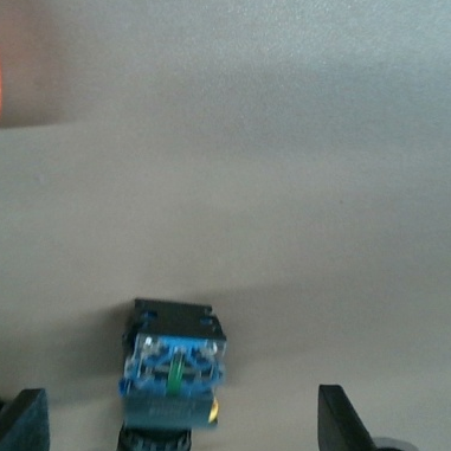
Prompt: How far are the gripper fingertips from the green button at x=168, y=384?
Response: Roughly 0.3 in.

